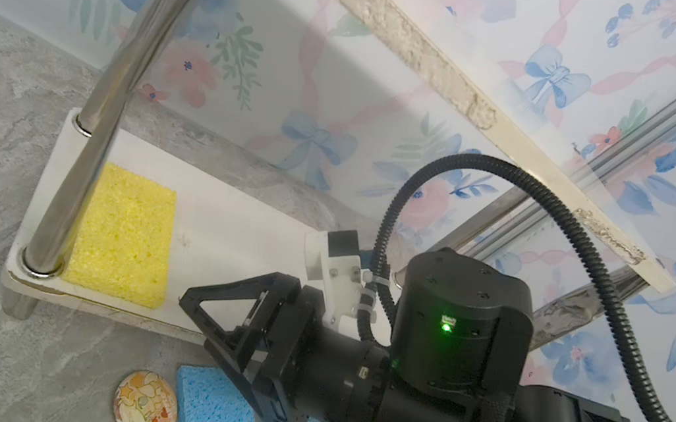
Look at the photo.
The distance of the surface at <660, 98> from the surface at <122, 270> is about 95 cm.
The surface at <543, 101> sits 82 cm from the camera.
The vector from the surface at <56, 122> to the surface at <543, 101> has a length of 76 cm.
The distance from the camera to the surface at <56, 122> exceeds that to the surface at <100, 373> by 13 cm.
Checking the surface at <660, 98> against the surface at <122, 270>, the one with less depth is the surface at <122, 270>.
The distance between the lens and the surface at <57, 292> is 31 cm.
As the crow flies, the surface at <295, 179> to the surface at <57, 292> is 51 cm.
The camera sees the surface at <295, 179> at a depth of 79 cm.
